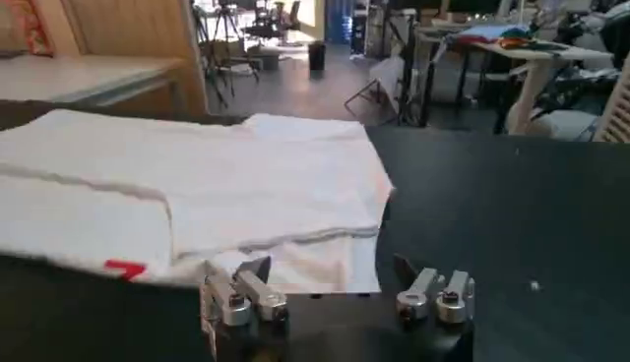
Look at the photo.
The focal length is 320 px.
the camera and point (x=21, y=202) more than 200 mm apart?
yep
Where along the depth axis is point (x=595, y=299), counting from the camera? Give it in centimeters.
approximately 23.4 cm
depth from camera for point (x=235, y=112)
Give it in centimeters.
approximately 326.3 cm
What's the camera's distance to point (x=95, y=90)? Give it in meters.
approximately 0.816 m
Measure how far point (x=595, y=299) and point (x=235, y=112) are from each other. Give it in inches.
approximately 130.1 in
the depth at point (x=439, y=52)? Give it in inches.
approximately 76.3 in
